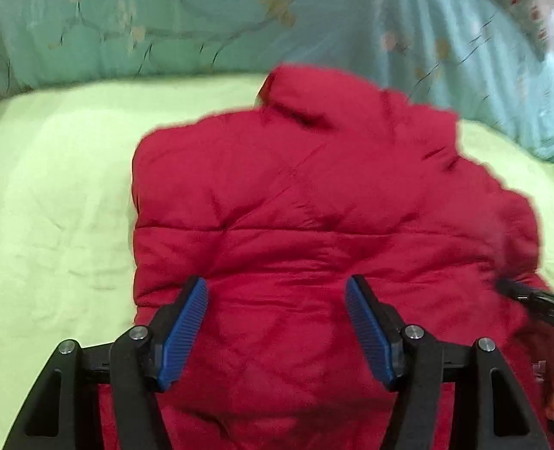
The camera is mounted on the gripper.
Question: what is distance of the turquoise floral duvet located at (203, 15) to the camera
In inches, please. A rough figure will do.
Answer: It's roughly 9 inches from the lens.

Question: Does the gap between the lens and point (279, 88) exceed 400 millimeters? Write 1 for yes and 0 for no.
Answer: 0

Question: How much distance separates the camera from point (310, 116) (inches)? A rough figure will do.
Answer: Looks like 9 inches.

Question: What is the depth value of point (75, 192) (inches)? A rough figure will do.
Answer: It's 8 inches away.

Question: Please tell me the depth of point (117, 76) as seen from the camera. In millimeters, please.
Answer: Approximately 271 millimeters.

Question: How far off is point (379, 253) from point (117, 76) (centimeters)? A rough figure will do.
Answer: approx 37 centimeters

